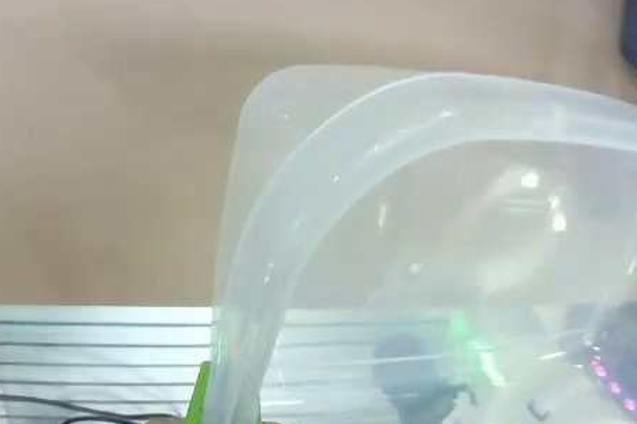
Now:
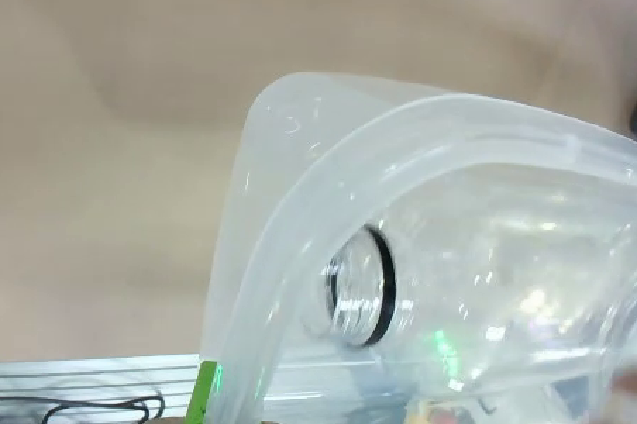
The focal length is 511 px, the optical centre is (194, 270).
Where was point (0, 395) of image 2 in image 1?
[12, 399]
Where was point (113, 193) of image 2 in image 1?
[71, 110]
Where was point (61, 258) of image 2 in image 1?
[30, 180]
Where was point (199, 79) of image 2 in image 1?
[135, 0]
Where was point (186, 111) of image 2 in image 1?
[128, 29]
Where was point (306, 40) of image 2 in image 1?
out of view
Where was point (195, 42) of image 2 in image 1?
out of view
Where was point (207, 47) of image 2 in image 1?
out of view
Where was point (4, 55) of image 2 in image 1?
out of view
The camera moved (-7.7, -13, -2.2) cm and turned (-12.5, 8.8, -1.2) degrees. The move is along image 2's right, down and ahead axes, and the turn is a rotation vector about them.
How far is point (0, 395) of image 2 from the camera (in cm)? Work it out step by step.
In image 1: (12, 399)
Lens distortion: too large to triangulate
Depth ≈ 59.9 cm
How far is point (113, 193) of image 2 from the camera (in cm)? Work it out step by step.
In image 1: (71, 110)
Lens distortion: too large to triangulate
Depth ≈ 30.0 cm
